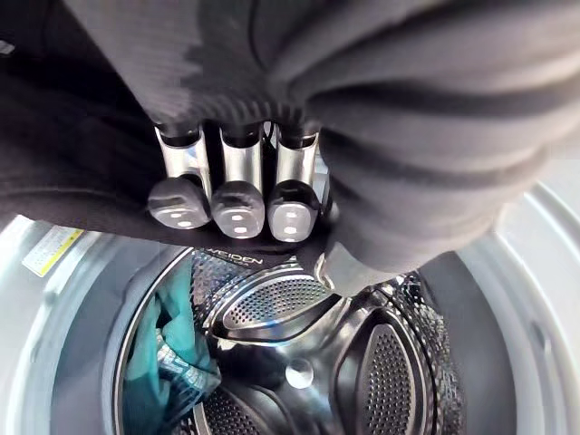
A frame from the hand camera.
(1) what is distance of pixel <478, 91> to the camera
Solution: approximately 49 mm
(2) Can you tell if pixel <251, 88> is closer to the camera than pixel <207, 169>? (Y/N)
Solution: Y
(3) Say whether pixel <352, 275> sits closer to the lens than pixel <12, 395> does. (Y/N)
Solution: Y
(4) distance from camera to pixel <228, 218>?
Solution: approximately 91 mm
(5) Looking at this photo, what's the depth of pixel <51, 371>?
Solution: approximately 188 mm
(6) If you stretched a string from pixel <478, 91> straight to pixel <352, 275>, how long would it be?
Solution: approximately 74 mm
